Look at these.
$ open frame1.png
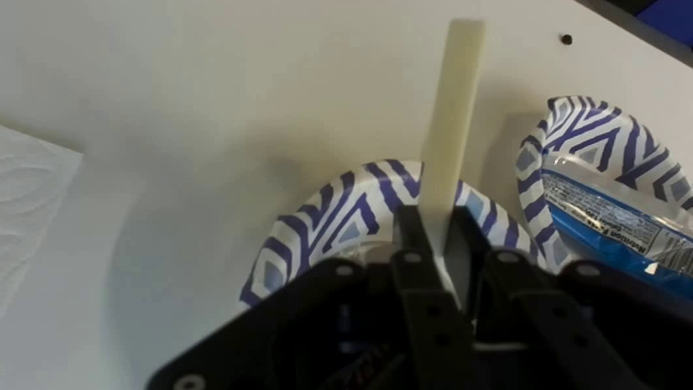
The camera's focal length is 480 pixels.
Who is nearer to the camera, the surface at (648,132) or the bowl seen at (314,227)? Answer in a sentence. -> Of the bowl seen at (314,227) and the surface at (648,132), the one nearer the lens is the bowl seen at (314,227).
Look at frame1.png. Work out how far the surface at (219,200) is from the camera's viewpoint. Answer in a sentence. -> The surface at (219,200) lies at roughly 199 mm from the camera.
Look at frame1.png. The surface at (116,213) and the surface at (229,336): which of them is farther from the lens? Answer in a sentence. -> Comparing the surface at (229,336) and the surface at (116,213), the more distant object is the surface at (116,213).
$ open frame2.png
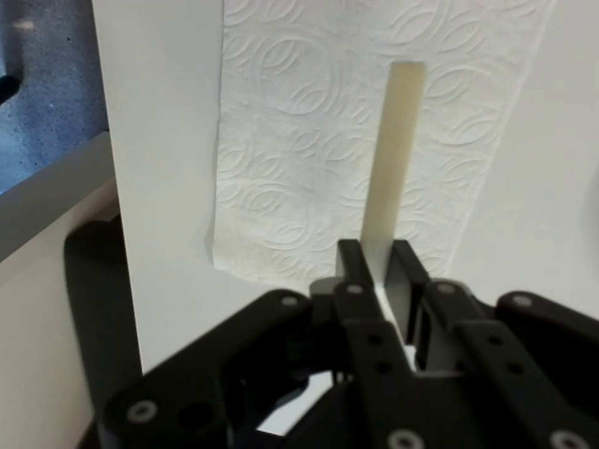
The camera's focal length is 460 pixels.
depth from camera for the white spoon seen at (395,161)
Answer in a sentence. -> The photo places the white spoon seen at (395,161) at a depth of 151 mm.
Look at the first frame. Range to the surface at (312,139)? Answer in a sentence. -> The camera sees the surface at (312,139) at a depth of 232 mm.
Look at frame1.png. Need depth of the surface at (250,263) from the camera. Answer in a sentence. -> The camera sees the surface at (250,263) at a depth of 194 mm.
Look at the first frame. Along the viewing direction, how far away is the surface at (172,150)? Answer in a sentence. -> Measured from the camera, the surface at (172,150) is 198 mm away.
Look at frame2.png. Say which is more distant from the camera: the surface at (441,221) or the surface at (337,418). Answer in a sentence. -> Of the surface at (441,221) and the surface at (337,418), the one sitting further away is the surface at (441,221).
